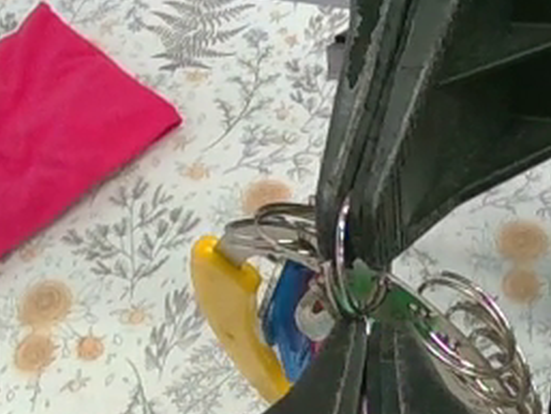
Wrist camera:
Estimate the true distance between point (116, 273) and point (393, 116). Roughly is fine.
Straight line: 53 cm.
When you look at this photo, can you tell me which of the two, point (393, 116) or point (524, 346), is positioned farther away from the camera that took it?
Probably point (524, 346).
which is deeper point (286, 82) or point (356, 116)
Point (286, 82), by depth.
